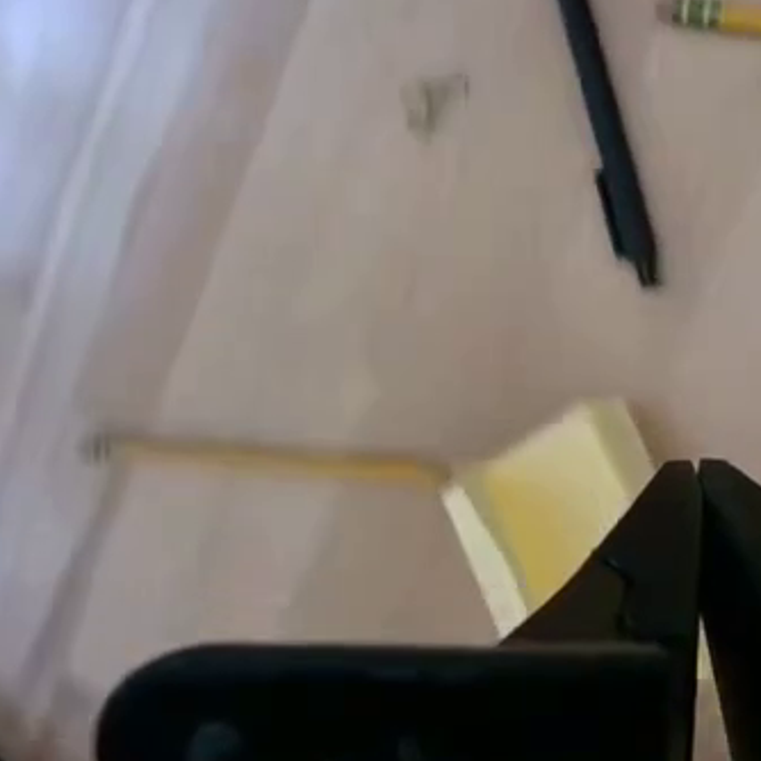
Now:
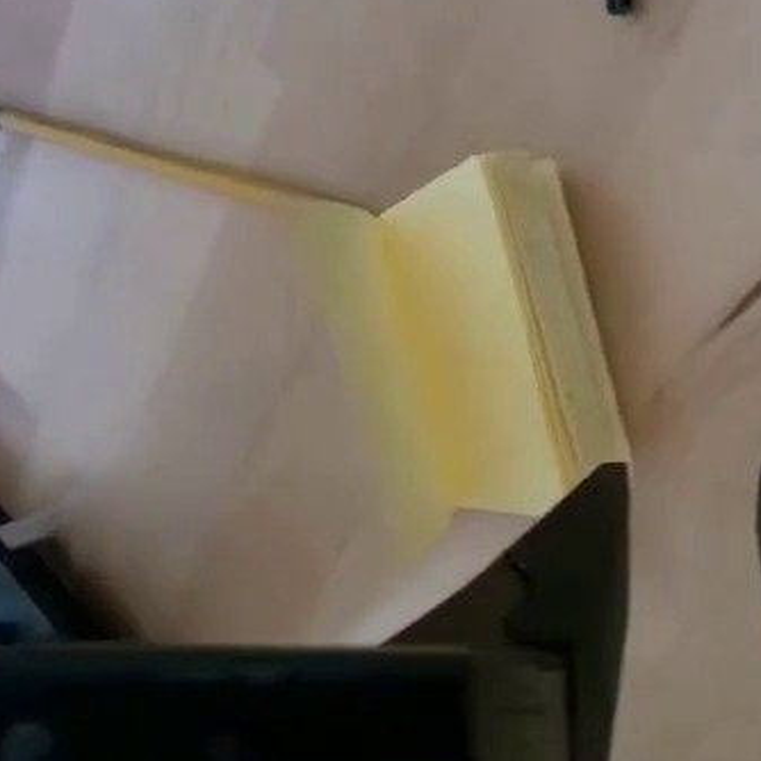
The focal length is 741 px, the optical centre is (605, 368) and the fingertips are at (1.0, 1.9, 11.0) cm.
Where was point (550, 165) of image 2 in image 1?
[621, 404]
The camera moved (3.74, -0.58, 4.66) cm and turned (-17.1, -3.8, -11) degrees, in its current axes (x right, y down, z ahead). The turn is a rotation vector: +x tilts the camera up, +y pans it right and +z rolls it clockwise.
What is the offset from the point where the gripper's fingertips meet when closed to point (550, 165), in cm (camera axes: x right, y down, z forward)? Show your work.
In image 1: (621, 404)
Lens distortion: small
Corrected for the turn = (621, 404) rotated by (17.1, 3.8, 11) degrees = (686, 187)
Parallax in x = 686 - 550 = 136 px
Pixels from centre = 686 - 605 = 81 px
Depth = (focal length * move right - pixels from centre * move ahead) / parallax = (741 * 3.74 - 81 * 4.66) / 136 = (2771.34 - 377.46) / 136 = 2393.88 / 136 = 17.6 cm
Right of the camera = (x - centre x) * depth / focal length = (550 - 605) * 17.6 / 741 = -1.3 cm
Down from the camera = (y - centre y) * depth / focal length = (165 - 368) * 17.6 / 741 = -4.8 cm
Offset = (right, down, depth) - fingertips = (-1.3, -4.8, 17.6) - (1.0, 1.9, 11.0) = (-2.3, -6.7, 6.6) cm
Would closing now pinch that exact spot? no
